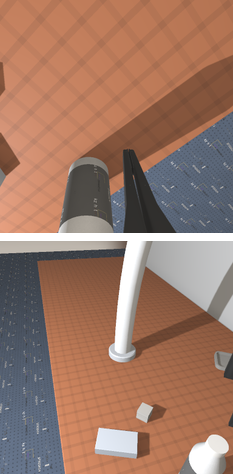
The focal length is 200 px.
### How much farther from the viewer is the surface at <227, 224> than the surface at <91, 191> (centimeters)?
122.3 cm

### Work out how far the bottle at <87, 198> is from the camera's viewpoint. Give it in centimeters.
20.6 cm

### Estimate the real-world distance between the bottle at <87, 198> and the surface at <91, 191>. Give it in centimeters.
1.1 cm

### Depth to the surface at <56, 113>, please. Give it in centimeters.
23.8 cm

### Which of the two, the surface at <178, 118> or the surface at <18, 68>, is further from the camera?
The surface at <178, 118>

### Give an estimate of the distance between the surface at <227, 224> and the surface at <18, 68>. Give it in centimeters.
168.8 cm

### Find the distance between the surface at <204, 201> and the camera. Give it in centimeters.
132.4 cm

